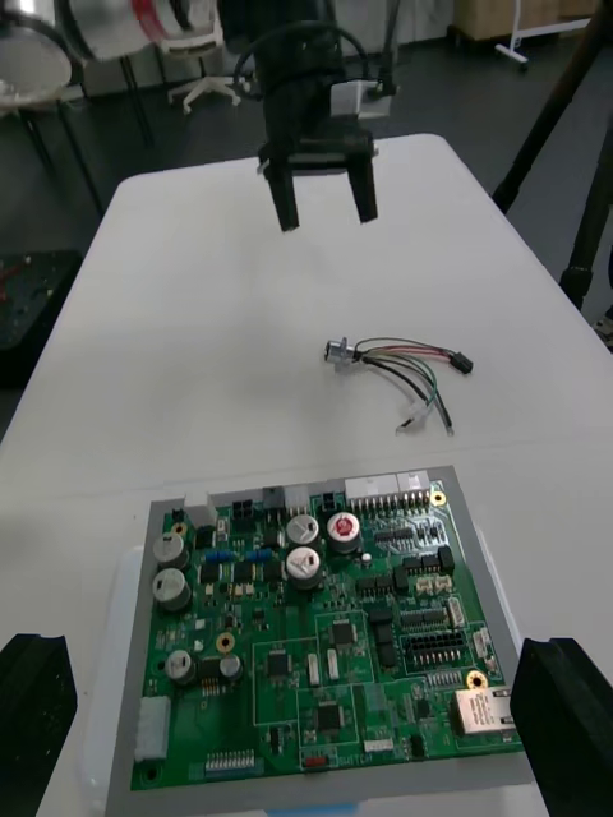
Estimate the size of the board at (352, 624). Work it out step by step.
Actual size ≈ 17.1 cm
Edges: (148, 647), (481, 610)
Apparent size = √((481 - 148)² + (647 - 610)²) = 335 px
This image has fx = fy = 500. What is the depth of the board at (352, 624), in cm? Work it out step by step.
Depth = focal length · actual size / apparent size = 500 · 17.1 / 335 = 25.5 cm
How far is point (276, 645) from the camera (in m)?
0.252
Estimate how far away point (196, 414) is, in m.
0.572
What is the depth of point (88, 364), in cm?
66.1
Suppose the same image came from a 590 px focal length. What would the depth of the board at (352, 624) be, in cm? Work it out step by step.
Depth = focal length · actual size / apparent size = 590 · 17.1 / 335 = 30.1 cm
